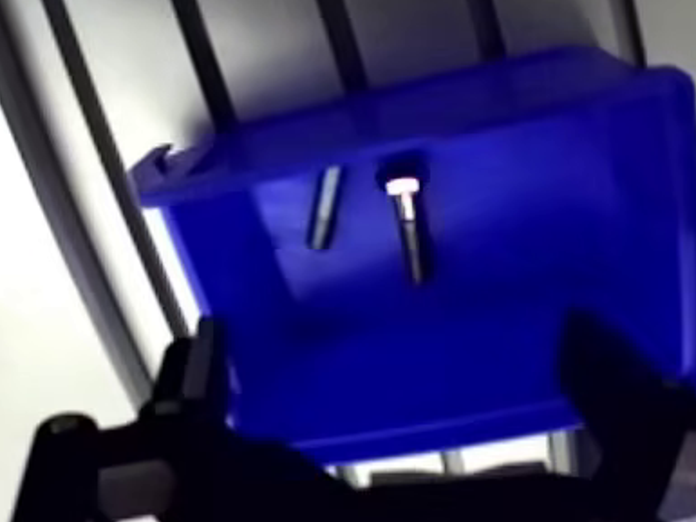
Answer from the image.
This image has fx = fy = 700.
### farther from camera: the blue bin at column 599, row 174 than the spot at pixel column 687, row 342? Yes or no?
yes

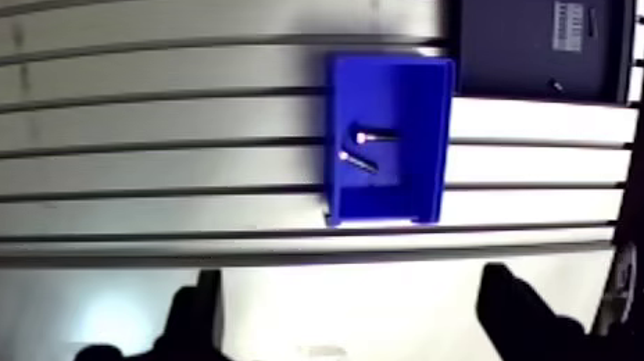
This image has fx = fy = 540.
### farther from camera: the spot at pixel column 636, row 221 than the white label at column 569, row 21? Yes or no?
yes

